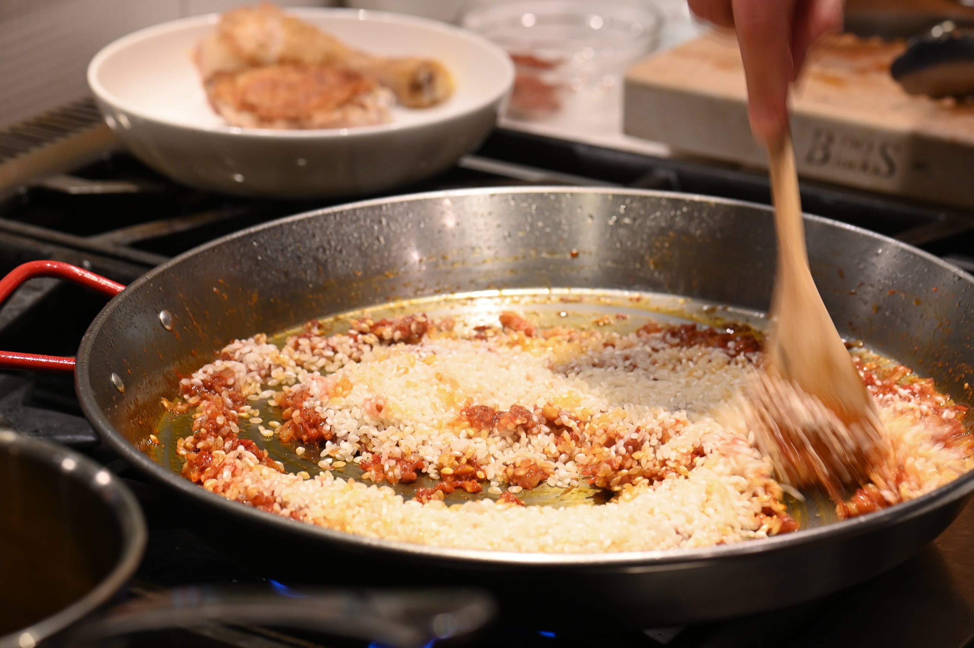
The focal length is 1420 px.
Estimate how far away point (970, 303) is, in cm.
69.3
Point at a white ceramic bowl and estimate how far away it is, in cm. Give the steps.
Position in the image: (312, 157)
Edges: (105, 113), (502, 107)
Span in pixels = sqrt((502 - 105)^2 + (113 - 107)^2) = 397 px
True span: about 23.5 cm
Distance = focal length * true span / span in pixels = 1420 * 23.5 / 397 = 84.1 cm
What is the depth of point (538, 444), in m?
0.669
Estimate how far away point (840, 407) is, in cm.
63.8
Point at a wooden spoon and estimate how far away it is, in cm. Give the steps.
Position in the image: (809, 365)
Edges: (771, 143), (838, 500)
Span in pixels = sqrt((838 - 771)^2 + (500 - 143)^2) = 363 px
True span: about 16.4 cm
Distance = focal length * true span / span in pixels = 1420 * 16.4 / 363 = 64.2 cm
